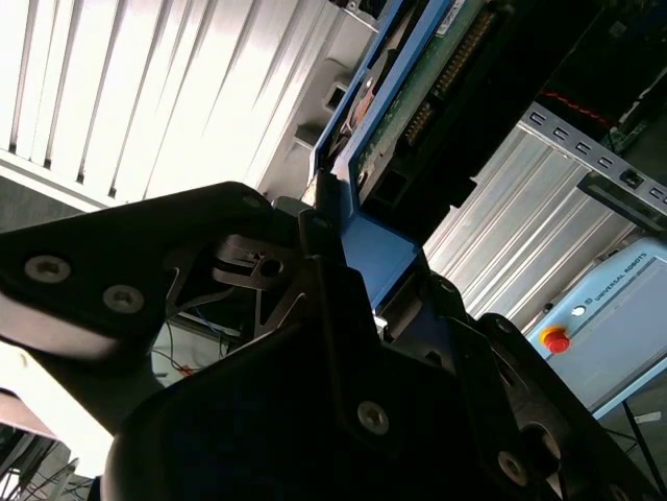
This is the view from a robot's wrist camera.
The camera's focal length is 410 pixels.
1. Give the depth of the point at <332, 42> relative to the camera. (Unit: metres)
0.422 m.
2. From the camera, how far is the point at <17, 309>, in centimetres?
6.3 cm.
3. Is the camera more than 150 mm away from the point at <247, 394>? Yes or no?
No.
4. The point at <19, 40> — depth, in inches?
16.8 in.
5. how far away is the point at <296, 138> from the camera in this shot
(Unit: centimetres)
42.8 cm.
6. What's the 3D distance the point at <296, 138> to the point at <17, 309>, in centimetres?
38.5 cm.
